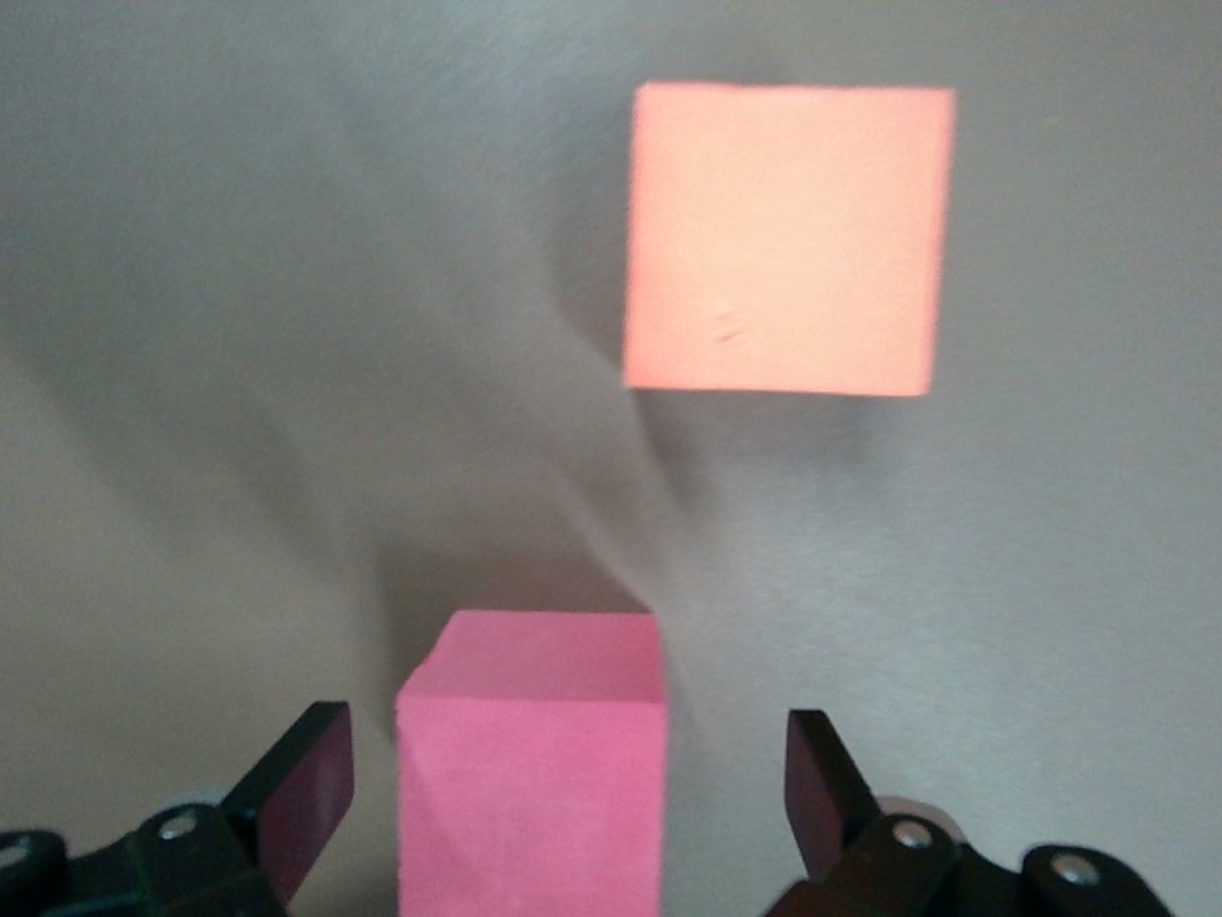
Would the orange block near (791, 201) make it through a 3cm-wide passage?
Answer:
no
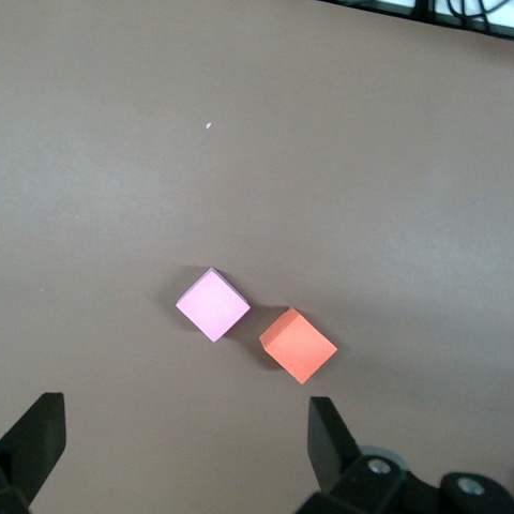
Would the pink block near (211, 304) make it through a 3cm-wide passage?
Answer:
no
